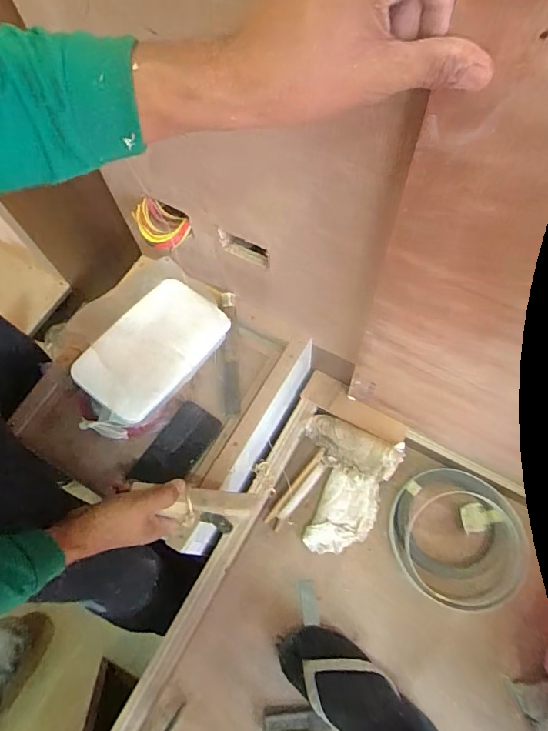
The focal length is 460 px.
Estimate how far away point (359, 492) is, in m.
0.75
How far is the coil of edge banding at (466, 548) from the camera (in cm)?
76.9
